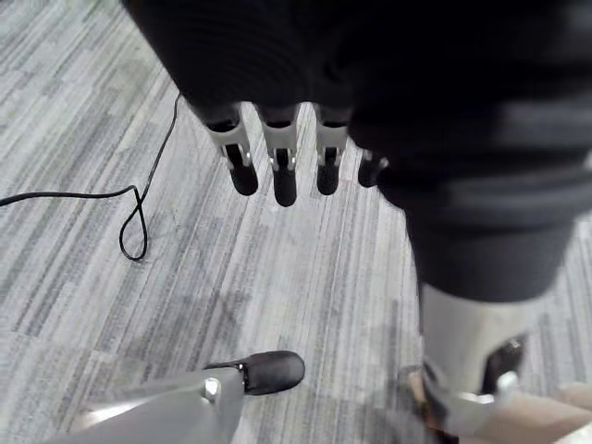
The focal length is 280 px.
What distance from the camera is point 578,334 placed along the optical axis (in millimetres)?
622

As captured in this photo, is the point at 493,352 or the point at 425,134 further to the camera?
the point at 493,352

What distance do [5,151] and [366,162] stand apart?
844mm

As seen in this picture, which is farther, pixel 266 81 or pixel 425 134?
pixel 266 81

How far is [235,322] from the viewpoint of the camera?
21.15 inches

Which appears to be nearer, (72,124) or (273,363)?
(273,363)

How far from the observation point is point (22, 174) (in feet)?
1.940

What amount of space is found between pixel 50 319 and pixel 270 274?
40.0cm

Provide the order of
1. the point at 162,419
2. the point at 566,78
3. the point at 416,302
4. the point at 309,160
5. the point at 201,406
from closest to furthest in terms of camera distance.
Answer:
1. the point at 566,78
2. the point at 162,419
3. the point at 201,406
4. the point at 416,302
5. the point at 309,160

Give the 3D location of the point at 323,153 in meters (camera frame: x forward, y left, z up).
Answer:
(0.154, -0.011, 0.042)

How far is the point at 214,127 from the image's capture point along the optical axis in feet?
0.398

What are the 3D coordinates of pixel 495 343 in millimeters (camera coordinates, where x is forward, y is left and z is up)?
(92, -63, -38)

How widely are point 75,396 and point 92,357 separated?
6.1 centimetres

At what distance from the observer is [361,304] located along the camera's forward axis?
0.581m

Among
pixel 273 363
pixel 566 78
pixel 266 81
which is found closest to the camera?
pixel 566 78

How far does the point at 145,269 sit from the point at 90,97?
486 millimetres

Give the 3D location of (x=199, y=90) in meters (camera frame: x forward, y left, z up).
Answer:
(0.079, 0.030, 0.039)

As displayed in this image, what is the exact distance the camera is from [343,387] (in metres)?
0.522

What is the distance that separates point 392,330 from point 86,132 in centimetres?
82.2

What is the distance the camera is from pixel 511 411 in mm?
337

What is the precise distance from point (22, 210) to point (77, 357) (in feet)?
1.079

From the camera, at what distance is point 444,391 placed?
11.7cm

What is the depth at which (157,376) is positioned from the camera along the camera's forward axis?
48.6cm
